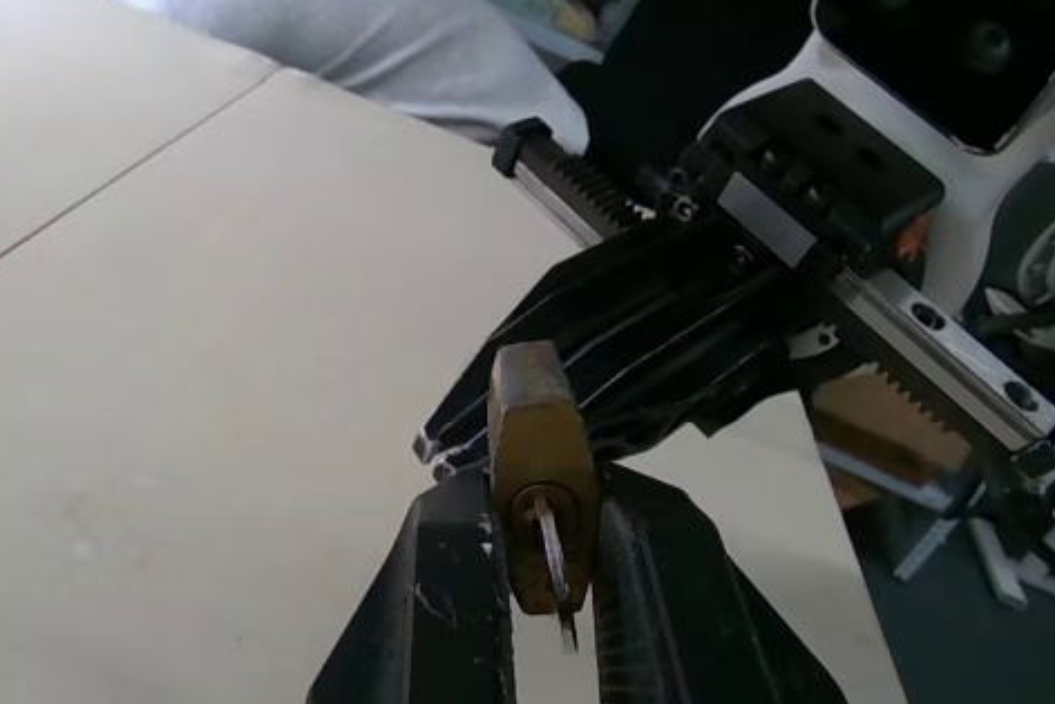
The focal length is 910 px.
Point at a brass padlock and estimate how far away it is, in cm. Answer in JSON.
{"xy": [542, 474], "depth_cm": 9.3}
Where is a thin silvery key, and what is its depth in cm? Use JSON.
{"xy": [555, 559], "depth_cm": 8.9}
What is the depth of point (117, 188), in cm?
42.7
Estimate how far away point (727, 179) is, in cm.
16.0
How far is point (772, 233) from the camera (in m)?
0.157
